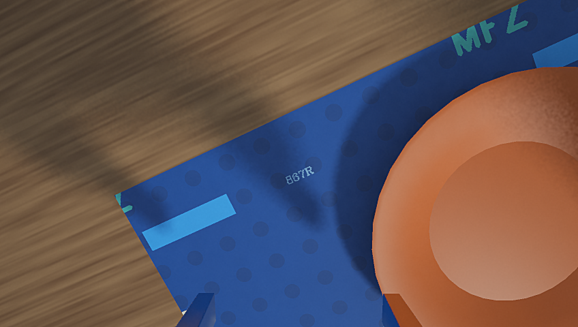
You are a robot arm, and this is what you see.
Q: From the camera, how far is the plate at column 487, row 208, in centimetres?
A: The depth is 17.1 centimetres.
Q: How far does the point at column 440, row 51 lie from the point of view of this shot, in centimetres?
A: The point at column 440, row 51 sits about 16.1 centimetres away.
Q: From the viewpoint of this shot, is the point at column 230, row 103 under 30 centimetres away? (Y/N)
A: Y
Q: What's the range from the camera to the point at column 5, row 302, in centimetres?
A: Approximately 19.1 centimetres.
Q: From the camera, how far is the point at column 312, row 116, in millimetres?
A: Close to 168 millimetres.
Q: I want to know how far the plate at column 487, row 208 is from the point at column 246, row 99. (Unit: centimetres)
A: Roughly 14.8 centimetres in a straight line.
